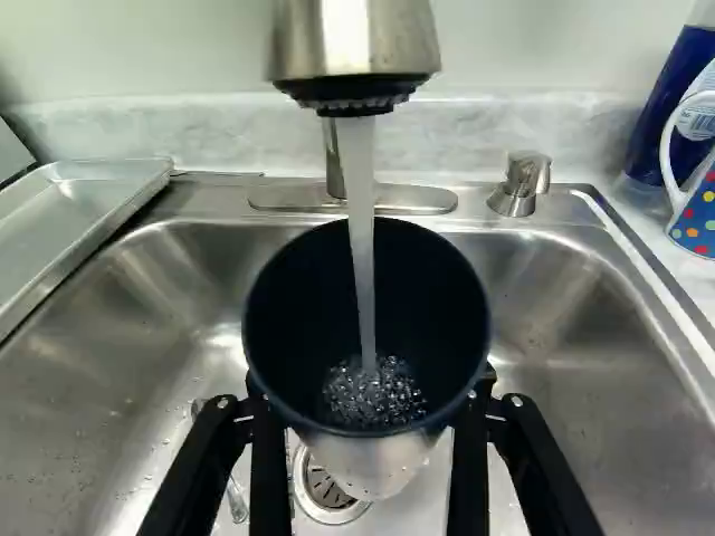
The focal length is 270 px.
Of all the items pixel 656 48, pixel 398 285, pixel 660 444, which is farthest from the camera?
pixel 656 48

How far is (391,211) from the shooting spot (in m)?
0.312

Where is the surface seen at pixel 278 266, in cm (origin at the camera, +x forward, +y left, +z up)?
(11.3, 3.7, 0.6)

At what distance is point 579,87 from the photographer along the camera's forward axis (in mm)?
320

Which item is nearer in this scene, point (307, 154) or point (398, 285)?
point (398, 285)

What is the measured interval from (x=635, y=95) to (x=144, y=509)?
2.457 feet

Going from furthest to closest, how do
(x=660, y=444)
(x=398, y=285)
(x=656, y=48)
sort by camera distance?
1. (x=656, y=48)
2. (x=660, y=444)
3. (x=398, y=285)

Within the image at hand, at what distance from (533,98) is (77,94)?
0.623 meters

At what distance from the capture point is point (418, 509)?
0.956ft

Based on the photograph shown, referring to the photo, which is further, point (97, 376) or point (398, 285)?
point (97, 376)

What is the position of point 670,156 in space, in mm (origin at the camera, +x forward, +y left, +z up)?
(256, -304, 123)

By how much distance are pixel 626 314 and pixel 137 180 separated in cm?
61.5

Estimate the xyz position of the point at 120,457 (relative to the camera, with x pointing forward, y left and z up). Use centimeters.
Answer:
(30.7, 29.2, -21.0)

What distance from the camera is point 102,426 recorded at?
291 millimetres

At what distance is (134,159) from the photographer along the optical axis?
1.315 feet

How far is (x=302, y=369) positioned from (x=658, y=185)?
413mm

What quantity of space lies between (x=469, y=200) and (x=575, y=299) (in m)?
0.161

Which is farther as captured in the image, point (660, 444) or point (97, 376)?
point (97, 376)

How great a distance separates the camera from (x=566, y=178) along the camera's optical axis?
1.186ft

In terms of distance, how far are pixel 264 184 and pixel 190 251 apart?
0.132m

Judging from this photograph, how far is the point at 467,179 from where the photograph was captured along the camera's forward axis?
369 mm

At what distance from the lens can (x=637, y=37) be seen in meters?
0.279

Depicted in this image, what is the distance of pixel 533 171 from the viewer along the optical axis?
0.272 metres
